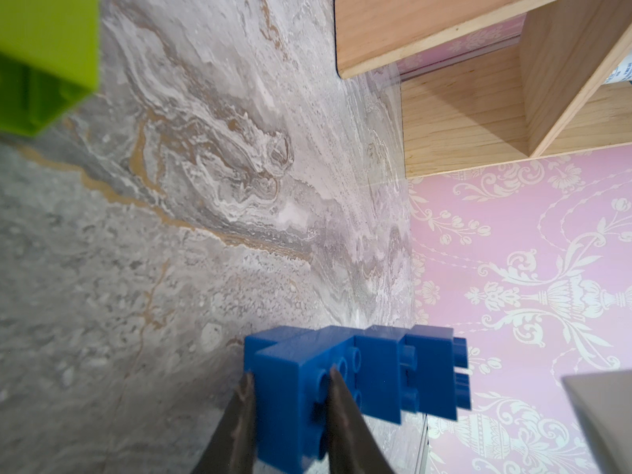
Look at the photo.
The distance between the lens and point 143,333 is 3 inches.
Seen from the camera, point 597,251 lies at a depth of 21 inches.
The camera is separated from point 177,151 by 4 inches.
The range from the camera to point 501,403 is 23 inches.
